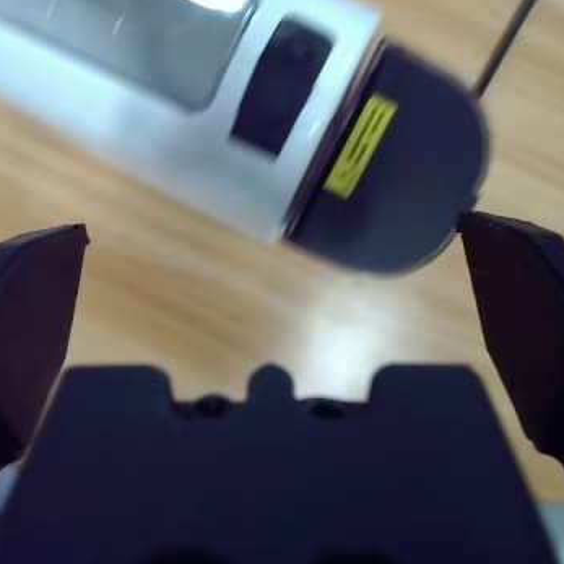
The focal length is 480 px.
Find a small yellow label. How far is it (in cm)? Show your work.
Location: (364, 140)
Opposite edges: (334, 194), (386, 98)
Size in the image = sqrt((386 - 334)^2 + (194 - 98)^2) = 109 px
True size ≈ 4.9 cm
Distance from the camera = focal length * true size / size in the image = 480 * 4.9 / 109 = 21.6 cm
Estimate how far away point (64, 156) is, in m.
0.391
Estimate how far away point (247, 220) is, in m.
0.210
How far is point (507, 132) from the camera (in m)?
0.379
